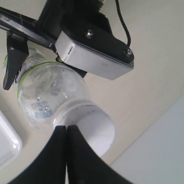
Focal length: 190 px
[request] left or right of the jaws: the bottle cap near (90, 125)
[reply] right
